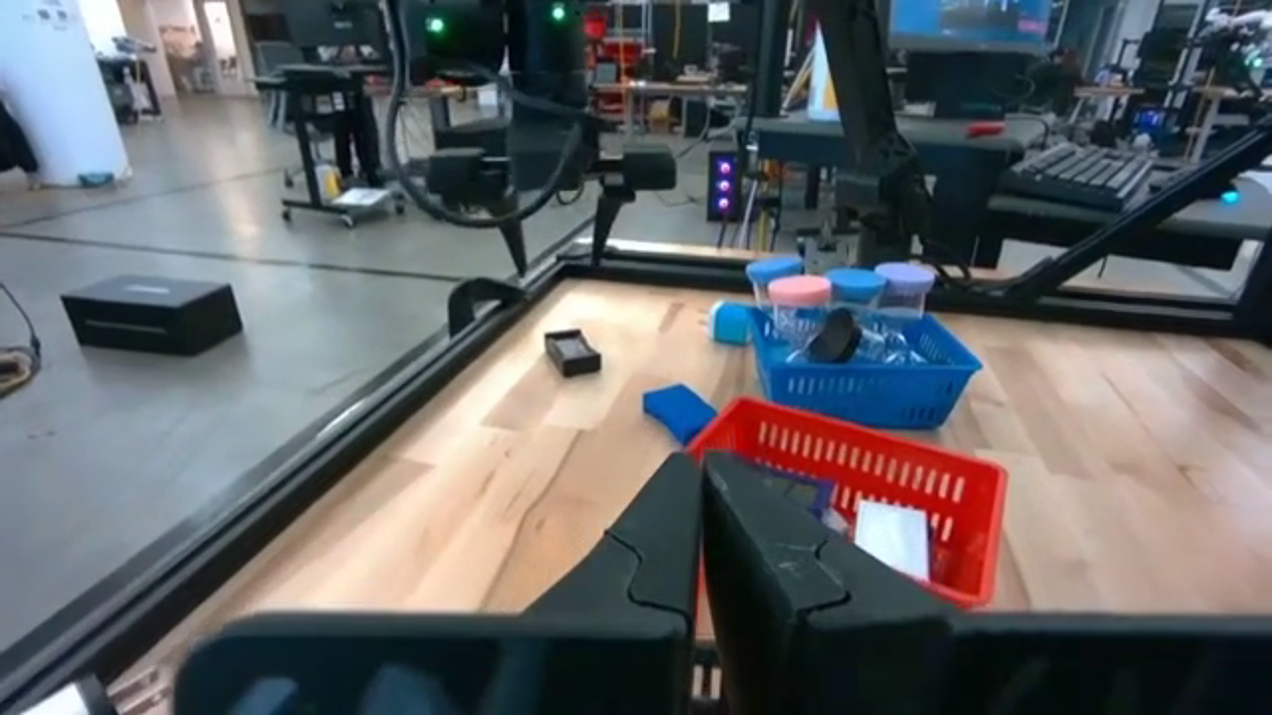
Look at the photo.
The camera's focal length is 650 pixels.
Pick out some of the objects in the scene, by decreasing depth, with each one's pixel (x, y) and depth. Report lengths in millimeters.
- small black box: [159, 314]; 2425 mm
- black keyboard: [1094, 177]; 906 mm
- clear plastic jar: [762, 273]; 485 mm
- blue cloth: [680, 410]; 469 mm
- blue plastic basket: [861, 394]; 456 mm
- clear plastic jar: [801, 304]; 446 mm
- red plastic basket: [962, 497]; 343 mm
- white box: [899, 537]; 318 mm

